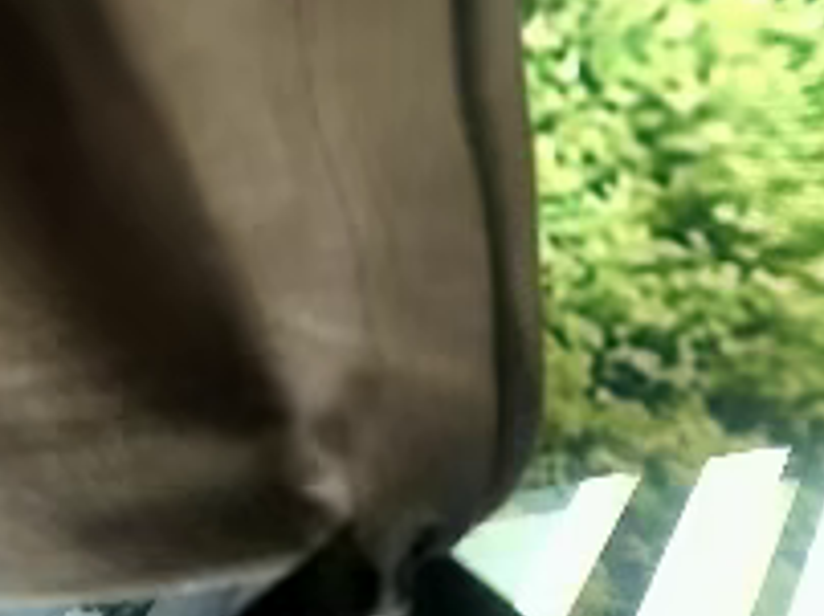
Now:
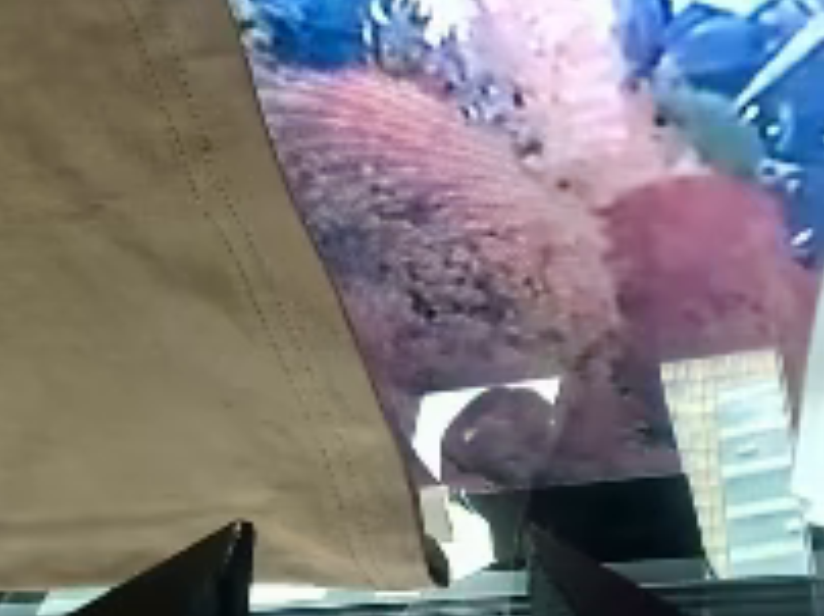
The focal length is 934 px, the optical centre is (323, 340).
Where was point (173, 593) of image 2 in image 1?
on the gripper
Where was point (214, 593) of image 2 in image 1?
on the gripper
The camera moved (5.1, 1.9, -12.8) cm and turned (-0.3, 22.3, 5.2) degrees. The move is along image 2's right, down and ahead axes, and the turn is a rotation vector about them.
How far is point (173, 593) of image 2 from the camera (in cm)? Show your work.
Same point in image 1: it moves with the camera, so can't triangulate
Depth ≈ 12.8 cm
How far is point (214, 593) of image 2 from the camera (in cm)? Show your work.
Same point in image 1: it moves with the camera, so can't triangulate
Depth ≈ 13.9 cm
